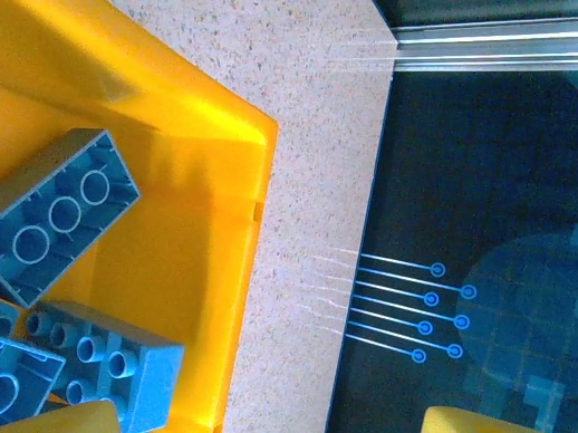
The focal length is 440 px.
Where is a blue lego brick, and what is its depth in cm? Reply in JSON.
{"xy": [31, 225], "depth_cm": 14.4}
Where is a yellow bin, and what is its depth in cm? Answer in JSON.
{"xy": [7, 73], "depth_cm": 12.6}
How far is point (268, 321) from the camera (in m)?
0.365
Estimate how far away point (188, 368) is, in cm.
17.1
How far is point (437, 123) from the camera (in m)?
0.524
